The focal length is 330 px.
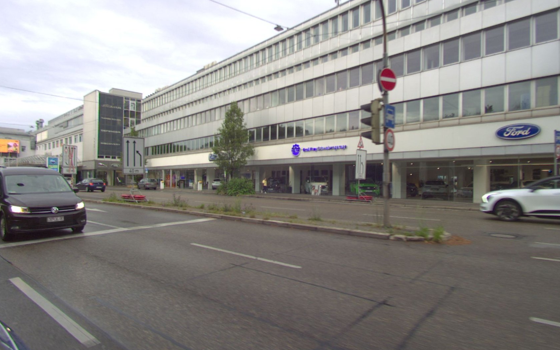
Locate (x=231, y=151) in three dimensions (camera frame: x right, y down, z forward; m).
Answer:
(-5.95, -2.76, 39.97)

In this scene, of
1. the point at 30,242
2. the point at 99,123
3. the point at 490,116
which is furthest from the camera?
the point at 99,123

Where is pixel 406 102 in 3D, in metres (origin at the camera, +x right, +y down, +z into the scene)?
(9.15, -5.13, 24.23)

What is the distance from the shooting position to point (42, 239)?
25.5 feet

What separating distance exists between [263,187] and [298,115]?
8.29 m

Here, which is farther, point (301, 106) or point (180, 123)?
point (180, 123)

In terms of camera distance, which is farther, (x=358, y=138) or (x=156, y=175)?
(x=156, y=175)

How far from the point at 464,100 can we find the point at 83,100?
74.7m

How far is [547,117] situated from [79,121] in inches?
3278

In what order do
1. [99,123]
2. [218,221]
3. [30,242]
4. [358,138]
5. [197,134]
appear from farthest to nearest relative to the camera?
[99,123]
[197,134]
[358,138]
[218,221]
[30,242]

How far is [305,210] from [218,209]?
4.42m

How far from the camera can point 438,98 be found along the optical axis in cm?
2422

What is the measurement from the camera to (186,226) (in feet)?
32.0

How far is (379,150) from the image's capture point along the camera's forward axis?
83.4 feet

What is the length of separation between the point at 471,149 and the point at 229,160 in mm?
21676

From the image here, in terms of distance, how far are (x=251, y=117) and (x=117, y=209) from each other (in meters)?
23.6

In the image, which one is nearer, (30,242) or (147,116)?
(30,242)

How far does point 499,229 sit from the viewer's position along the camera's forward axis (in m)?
9.44

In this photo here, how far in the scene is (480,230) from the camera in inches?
360

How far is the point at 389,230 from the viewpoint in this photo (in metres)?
8.22

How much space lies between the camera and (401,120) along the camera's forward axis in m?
28.1

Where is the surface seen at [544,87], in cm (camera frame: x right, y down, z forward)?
(1449, -468, 1847)

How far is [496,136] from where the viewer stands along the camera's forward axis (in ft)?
65.1
